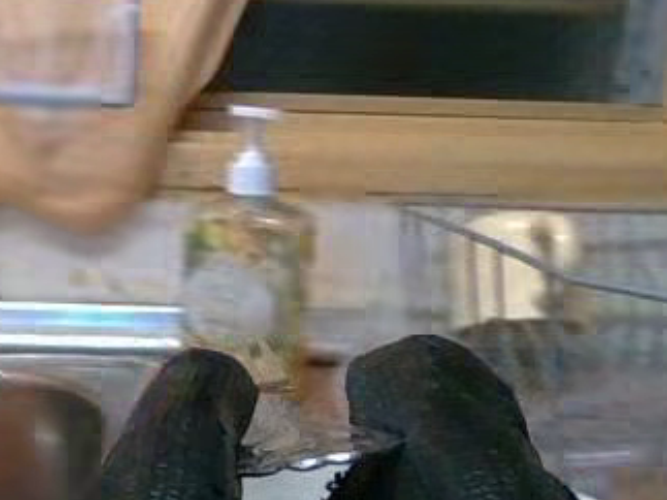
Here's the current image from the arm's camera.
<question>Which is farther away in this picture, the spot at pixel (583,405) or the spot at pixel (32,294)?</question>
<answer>spot at pixel (32,294)</answer>
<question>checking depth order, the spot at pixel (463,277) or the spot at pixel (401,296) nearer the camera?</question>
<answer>spot at pixel (463,277)</answer>
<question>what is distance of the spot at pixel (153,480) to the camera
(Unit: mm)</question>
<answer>67</answer>
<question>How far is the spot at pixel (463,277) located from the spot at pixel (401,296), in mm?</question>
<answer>100</answer>
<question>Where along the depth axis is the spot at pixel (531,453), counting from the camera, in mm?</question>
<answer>76</answer>
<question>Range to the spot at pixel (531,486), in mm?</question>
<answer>69</answer>
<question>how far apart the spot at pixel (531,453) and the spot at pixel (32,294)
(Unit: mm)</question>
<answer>582</answer>
